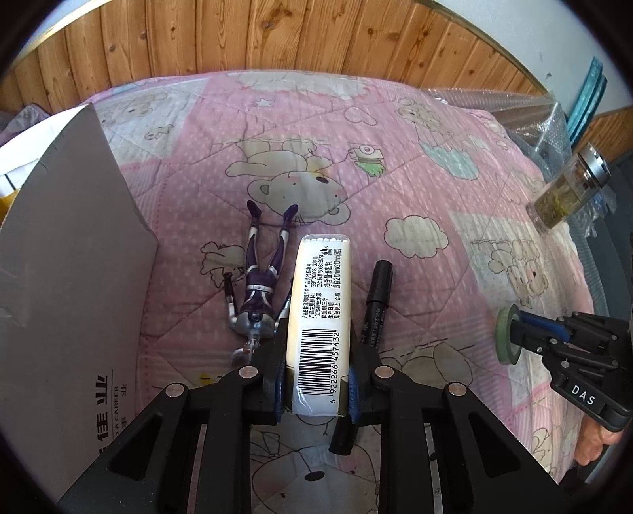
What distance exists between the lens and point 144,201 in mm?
168

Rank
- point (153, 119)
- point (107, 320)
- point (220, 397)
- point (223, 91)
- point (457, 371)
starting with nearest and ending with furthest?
point (220, 397) < point (107, 320) < point (457, 371) < point (153, 119) < point (223, 91)

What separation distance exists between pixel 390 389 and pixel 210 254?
0.464 feet

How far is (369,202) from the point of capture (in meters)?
0.21

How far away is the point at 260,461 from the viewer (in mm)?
107

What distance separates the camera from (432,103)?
1.254ft

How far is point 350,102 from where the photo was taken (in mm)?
302

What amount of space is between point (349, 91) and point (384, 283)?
1.086ft

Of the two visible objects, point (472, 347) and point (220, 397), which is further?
point (472, 347)

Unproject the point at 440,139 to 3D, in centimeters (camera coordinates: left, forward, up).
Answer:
(-19.9, 30.7, 19.1)

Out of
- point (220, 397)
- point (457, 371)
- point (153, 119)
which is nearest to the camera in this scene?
point (220, 397)

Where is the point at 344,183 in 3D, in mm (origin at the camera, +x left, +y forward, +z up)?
(-29, 215, 73)

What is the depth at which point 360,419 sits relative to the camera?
6.5cm

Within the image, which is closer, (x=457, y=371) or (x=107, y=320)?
(x=107, y=320)

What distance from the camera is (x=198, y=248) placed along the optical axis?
0.526ft

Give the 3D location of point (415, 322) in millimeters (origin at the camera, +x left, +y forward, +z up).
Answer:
(-76, 165, -44)

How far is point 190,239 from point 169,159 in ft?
0.34

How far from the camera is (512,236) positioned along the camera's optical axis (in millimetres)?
240

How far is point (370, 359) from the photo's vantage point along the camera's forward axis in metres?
0.09

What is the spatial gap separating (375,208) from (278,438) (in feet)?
0.63

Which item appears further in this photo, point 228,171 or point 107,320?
point 228,171

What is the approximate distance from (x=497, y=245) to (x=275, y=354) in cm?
27.2

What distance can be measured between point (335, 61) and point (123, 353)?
0.51 m
